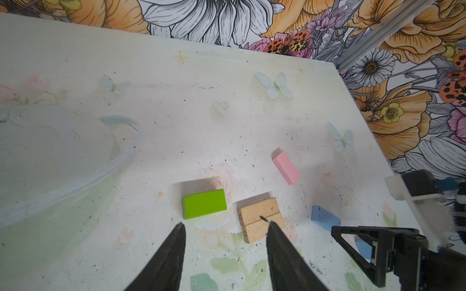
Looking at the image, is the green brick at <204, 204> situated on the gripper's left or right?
left

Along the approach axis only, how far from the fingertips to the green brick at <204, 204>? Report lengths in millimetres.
110

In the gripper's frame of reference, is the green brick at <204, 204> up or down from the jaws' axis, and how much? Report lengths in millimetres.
down: 93

